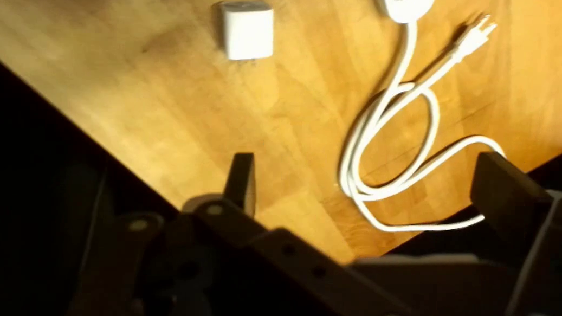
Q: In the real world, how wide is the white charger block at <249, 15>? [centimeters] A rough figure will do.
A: Approximately 4cm.
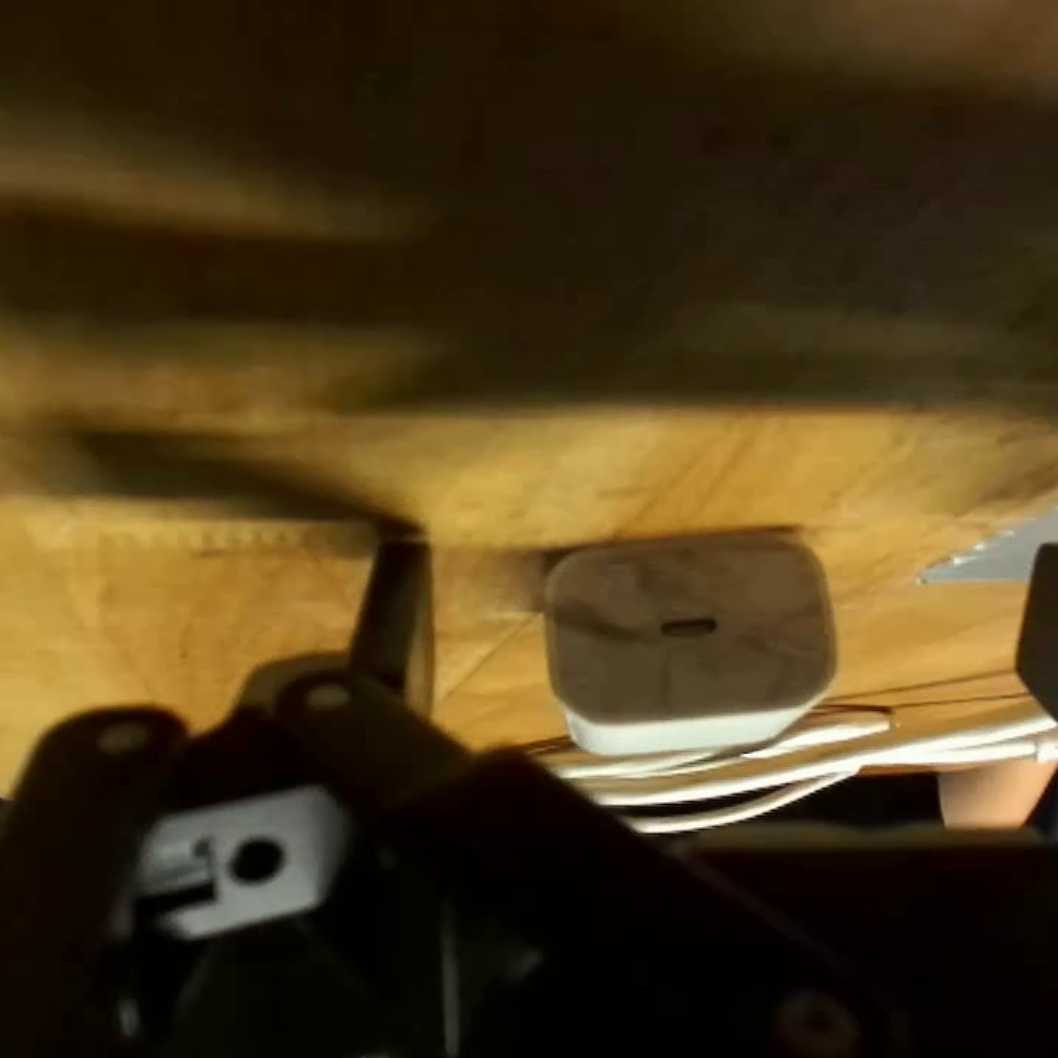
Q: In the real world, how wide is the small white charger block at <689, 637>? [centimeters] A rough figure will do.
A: Approximately 4cm.
